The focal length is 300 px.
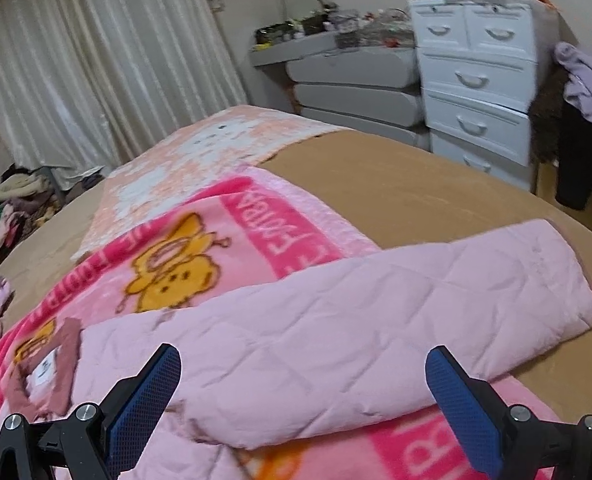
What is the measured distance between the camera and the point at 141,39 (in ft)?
6.081

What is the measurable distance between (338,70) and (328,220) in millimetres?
1440

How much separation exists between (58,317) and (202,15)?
258.0 cm

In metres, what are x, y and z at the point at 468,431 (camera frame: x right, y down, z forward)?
(0.052, 0.057, 0.066)

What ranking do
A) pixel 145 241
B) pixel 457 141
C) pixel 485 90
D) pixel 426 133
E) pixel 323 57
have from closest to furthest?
pixel 145 241
pixel 485 90
pixel 457 141
pixel 426 133
pixel 323 57

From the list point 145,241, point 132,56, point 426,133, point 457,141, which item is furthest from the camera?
point 132,56

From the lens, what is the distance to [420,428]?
0.186 m

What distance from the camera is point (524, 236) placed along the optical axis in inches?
10.48

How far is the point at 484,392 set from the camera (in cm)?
7.0

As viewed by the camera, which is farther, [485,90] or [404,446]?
[485,90]

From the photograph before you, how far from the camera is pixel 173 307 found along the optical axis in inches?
15.62

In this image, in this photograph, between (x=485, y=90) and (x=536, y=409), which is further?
(x=485, y=90)

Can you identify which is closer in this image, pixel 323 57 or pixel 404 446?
pixel 404 446

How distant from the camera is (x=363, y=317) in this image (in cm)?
25.0

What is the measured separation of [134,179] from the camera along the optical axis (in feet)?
3.431

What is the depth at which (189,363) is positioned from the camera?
0.842 feet

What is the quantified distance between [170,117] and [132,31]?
90.2cm

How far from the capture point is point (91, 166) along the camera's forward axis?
85.19 inches

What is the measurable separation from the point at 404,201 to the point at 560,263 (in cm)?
23.8

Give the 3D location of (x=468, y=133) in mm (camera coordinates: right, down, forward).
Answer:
(680, -443, 1017)

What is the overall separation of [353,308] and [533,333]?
0.166 m

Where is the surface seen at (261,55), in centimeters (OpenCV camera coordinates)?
(-29.4, -157.7, 221.5)

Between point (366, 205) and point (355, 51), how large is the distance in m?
1.367
